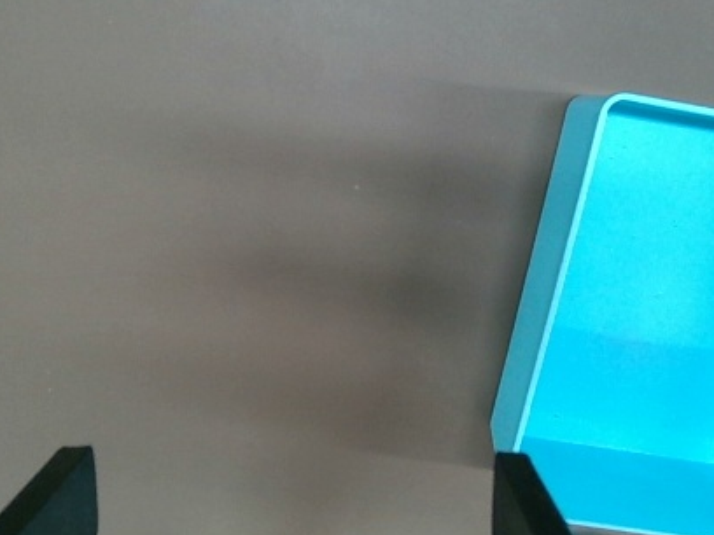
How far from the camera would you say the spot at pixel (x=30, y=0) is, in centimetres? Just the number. 49.5
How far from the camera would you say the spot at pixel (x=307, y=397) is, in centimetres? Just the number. 60.4
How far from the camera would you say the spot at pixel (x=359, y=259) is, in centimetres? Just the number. 56.2
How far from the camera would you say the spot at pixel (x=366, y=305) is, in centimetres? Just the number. 57.5
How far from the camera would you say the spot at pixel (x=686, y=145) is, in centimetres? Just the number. 53.0
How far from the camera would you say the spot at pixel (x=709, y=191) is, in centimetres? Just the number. 54.2
